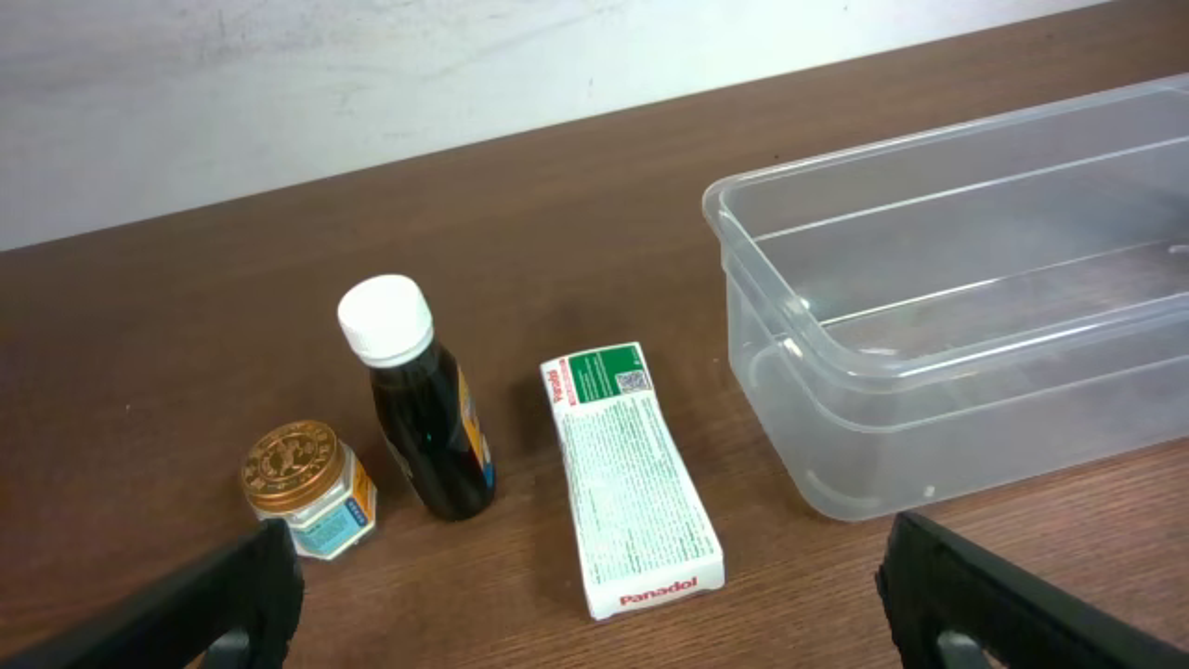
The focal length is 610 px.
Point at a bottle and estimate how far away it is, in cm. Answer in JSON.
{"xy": [435, 437], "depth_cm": 23.6}
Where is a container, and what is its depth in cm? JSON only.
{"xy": [955, 259], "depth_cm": 32.5}
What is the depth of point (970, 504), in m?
0.247
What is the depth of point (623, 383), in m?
0.281
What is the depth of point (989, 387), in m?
0.198
